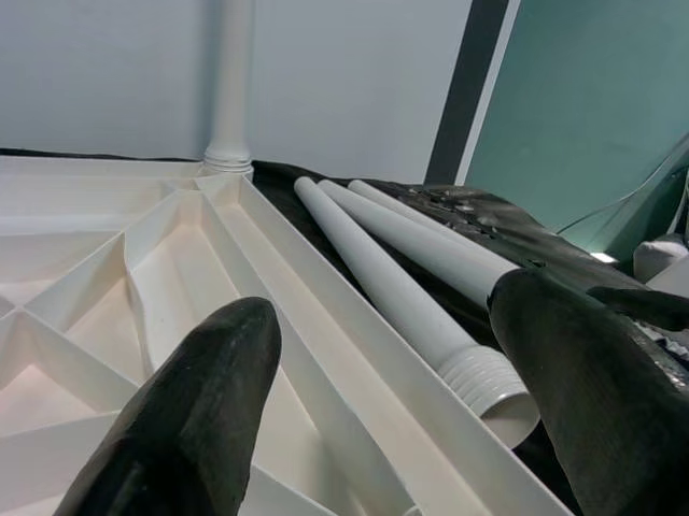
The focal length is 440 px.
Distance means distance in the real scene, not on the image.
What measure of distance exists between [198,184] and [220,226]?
9.5 cm

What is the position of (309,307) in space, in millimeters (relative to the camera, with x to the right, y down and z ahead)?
(-26, 32, 286)

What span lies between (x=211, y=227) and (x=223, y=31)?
0.711ft

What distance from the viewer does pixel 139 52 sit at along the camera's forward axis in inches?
20.87

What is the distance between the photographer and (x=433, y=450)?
192 millimetres

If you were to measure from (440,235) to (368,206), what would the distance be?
0.109 m

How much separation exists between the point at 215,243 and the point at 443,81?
0.581 meters

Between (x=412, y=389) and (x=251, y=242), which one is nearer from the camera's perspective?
(x=412, y=389)

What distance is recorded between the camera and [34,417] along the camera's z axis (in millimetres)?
175

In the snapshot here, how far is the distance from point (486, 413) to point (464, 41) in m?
0.705

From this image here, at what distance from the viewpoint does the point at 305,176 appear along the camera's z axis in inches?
23.97

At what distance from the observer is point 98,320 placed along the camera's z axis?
23.4 centimetres

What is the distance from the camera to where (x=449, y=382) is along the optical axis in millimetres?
215

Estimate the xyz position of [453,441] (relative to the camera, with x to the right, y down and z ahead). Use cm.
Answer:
(4.5, 8.0, 19.1)

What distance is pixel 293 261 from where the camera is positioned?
33.0 centimetres

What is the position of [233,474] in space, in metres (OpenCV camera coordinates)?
(-0.018, 0.034, 0.068)

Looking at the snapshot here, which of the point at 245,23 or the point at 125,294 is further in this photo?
the point at 245,23

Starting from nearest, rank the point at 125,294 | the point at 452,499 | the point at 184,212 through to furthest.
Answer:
the point at 452,499 → the point at 125,294 → the point at 184,212

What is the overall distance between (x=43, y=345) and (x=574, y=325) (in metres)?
0.214

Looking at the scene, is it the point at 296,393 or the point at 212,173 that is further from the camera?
the point at 212,173

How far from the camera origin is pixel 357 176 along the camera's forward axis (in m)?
0.770

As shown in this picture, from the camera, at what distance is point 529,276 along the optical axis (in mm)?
97

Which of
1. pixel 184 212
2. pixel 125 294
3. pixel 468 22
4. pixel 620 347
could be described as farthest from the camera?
pixel 468 22
